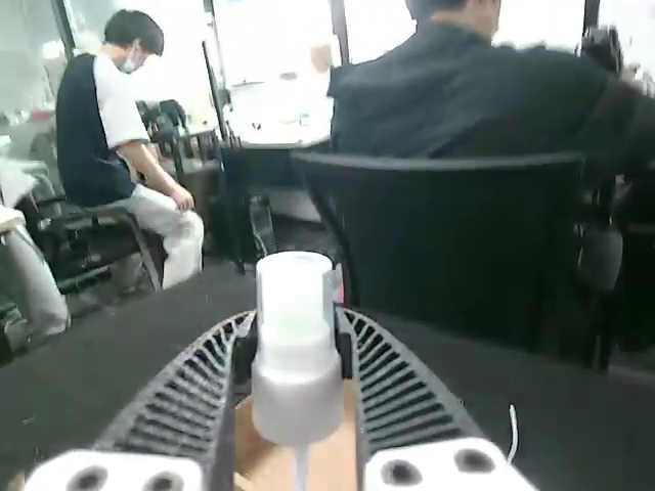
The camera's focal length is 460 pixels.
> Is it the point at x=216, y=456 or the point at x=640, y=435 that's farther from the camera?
The point at x=640, y=435.
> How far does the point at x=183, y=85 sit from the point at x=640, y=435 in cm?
309.8cm.
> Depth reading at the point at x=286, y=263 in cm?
12.1cm.
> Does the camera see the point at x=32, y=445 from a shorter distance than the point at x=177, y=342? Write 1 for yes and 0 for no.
1
